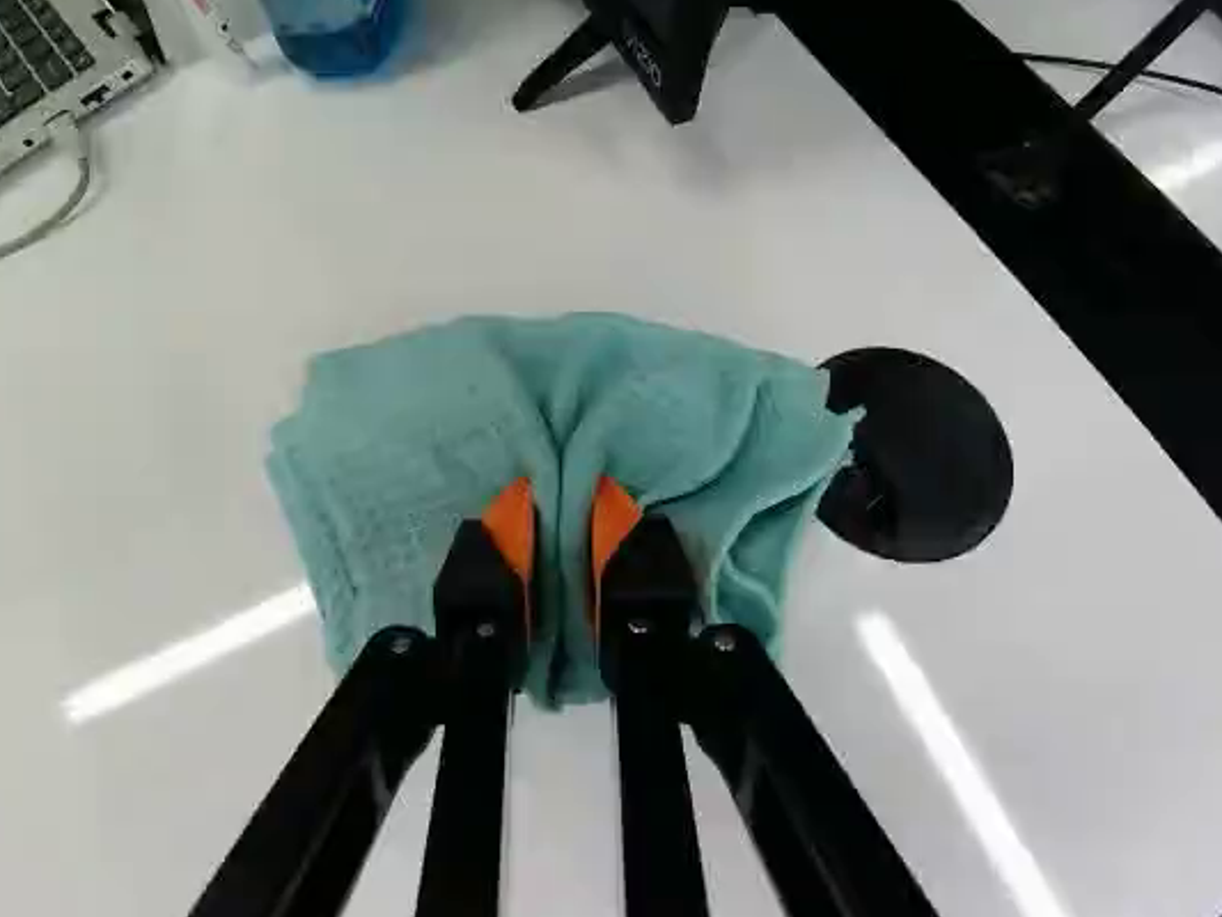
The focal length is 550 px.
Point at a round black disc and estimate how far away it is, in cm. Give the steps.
Location: (925, 477)
Opposite edges: (912, 563), (919, 354)
Span in pixels = √((919 - 912)² + (563 - 354)²) = 209 px
Real span ≈ 8.7 cm
Depth = focal length · real span / span in pixels = 550 · 8.7 / 209 = 22.9 cm
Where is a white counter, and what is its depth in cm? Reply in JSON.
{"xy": [147, 409], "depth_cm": 24.1}
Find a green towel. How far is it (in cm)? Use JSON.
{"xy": [411, 452], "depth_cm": 20.4}
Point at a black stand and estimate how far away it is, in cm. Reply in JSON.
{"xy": [567, 60], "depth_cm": 26.8}
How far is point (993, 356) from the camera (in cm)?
23.1
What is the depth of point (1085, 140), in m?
0.261
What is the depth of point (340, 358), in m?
0.221
